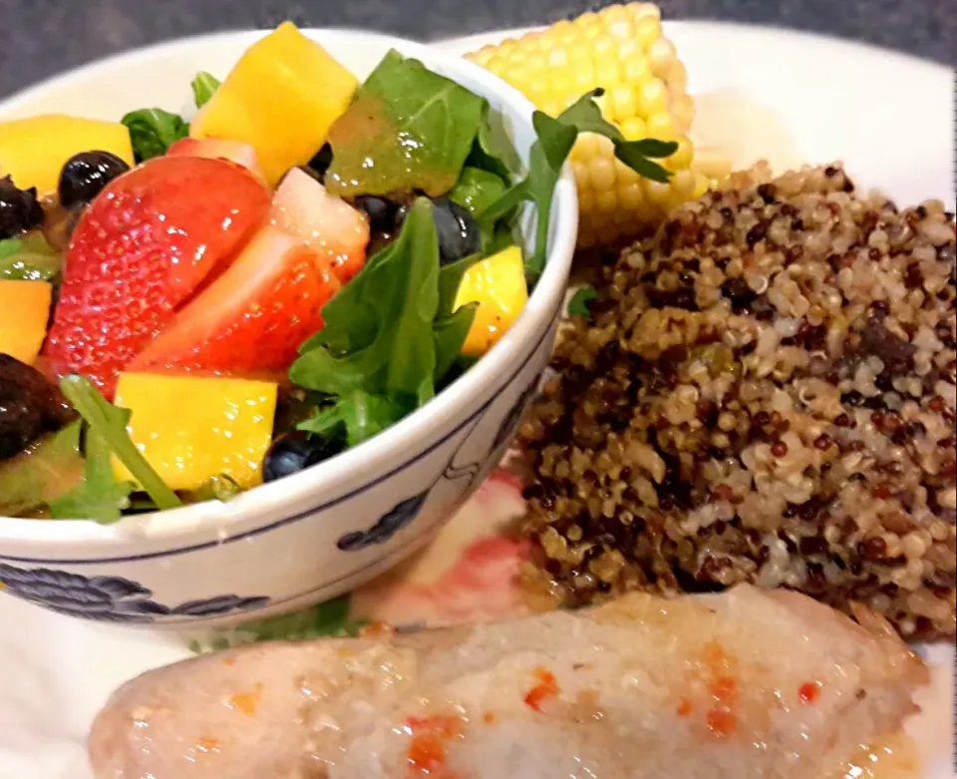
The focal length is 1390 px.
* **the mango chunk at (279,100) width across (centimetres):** 2.2
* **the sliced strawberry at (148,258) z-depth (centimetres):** 22.3
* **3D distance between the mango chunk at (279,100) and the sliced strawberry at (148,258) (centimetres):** 4.6
